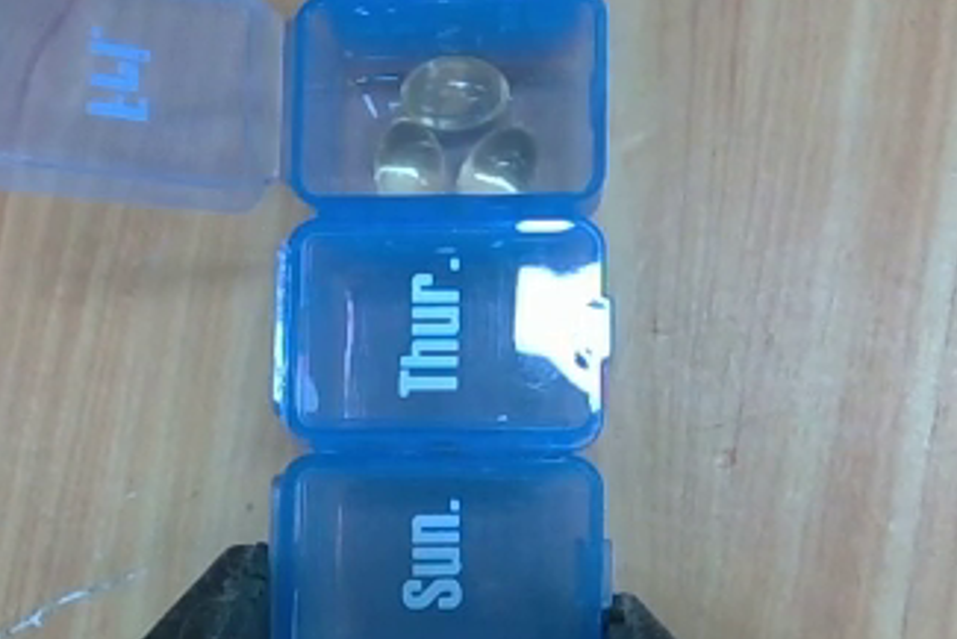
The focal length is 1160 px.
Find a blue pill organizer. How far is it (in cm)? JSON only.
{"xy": [428, 334], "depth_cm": 13.5}
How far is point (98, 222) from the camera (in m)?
0.17
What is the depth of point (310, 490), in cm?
13.6
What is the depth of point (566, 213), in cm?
13.7
